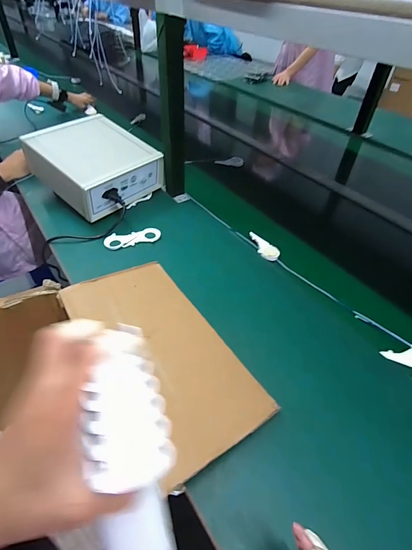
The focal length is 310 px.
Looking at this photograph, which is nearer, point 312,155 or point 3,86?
point 3,86

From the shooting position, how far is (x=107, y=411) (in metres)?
0.20

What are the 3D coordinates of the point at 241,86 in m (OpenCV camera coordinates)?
(0.202, -1.067, 1.731)

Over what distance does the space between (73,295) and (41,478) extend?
0.42 m

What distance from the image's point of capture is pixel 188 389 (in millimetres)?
456

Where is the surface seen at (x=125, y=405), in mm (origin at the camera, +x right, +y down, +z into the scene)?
(-53, 84, 198)

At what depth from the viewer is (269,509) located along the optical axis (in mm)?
408

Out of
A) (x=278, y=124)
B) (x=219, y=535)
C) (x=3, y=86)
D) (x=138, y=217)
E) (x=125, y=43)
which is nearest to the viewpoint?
(x=219, y=535)

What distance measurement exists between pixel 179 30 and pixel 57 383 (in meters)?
0.68

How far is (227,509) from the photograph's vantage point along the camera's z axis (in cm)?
38.8

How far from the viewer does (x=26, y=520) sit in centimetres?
17.1

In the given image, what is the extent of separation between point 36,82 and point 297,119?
140.7 centimetres

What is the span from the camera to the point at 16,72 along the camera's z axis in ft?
3.42

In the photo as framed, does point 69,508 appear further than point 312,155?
No

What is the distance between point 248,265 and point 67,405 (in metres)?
0.54

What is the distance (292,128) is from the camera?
190.3 centimetres

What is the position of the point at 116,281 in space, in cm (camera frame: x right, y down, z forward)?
(-17.9, 1.2, 60.4)

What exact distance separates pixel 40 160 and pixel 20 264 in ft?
1.43

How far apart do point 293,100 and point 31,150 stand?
154.0cm

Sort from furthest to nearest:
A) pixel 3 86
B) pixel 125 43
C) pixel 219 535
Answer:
1. pixel 125 43
2. pixel 3 86
3. pixel 219 535

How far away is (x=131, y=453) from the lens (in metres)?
0.17

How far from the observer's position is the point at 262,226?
2.523 feet

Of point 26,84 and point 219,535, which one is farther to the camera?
point 26,84
